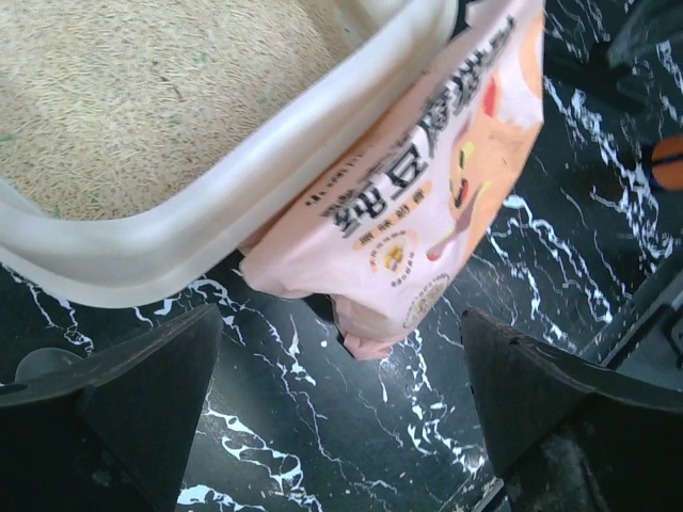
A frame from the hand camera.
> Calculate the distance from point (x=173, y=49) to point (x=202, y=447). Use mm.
Roughly 310 millimeters.
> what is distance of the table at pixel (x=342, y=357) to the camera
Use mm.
365 millimeters from the camera.
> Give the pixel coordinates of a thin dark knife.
I can't spot any thin dark knife.
